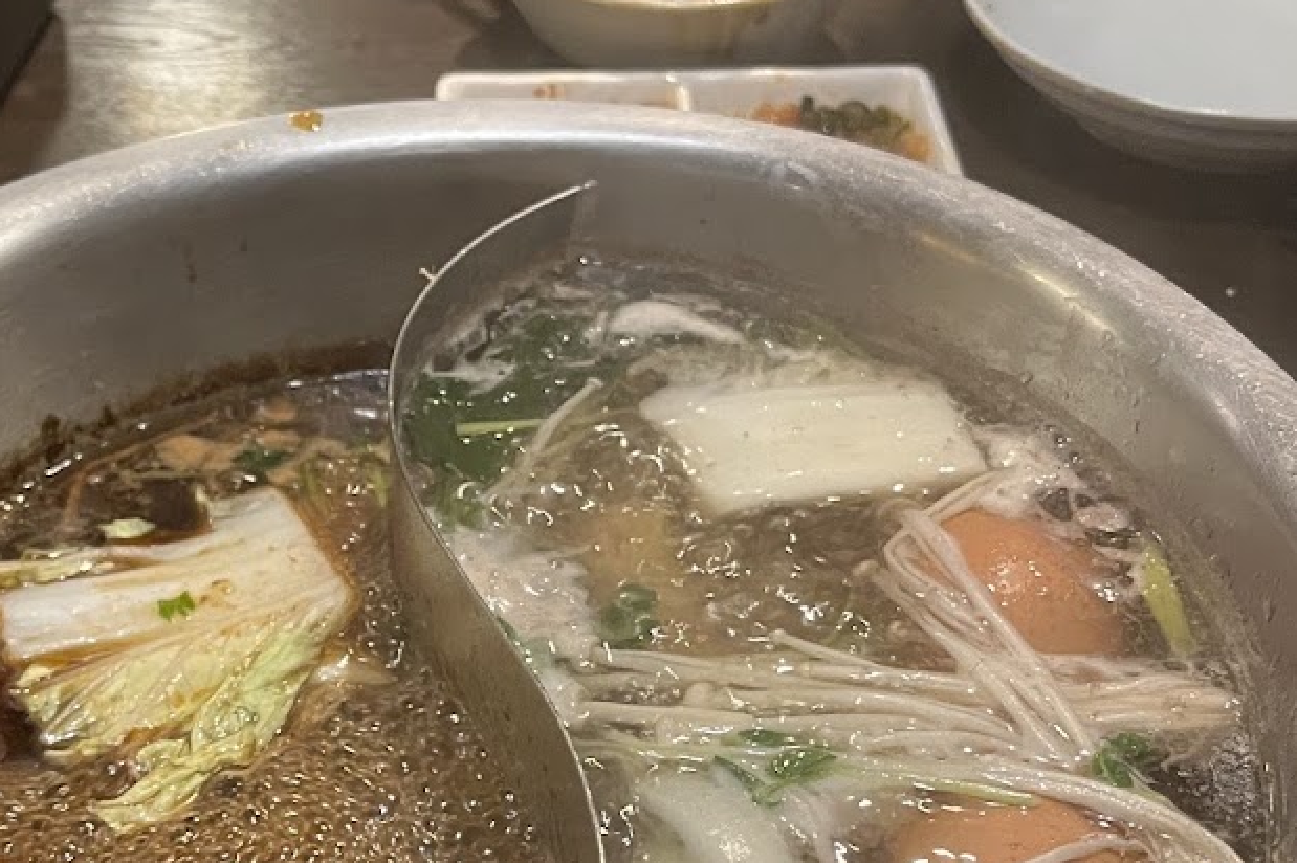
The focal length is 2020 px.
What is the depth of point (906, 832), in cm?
41.1
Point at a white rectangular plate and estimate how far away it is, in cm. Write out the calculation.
Position in the image: (738, 95)
Opposite edges: (443, 80), (939, 105)
Apparent size = sqrt((939 - 443)^2 + (105 - 80)^2) = 497 px
True size: about 14.1 cm
Depth = focal length * true size / apparent size = 2020 * 14.1 / 497 = 57.3 cm
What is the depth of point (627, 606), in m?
0.45
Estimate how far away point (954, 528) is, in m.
0.46
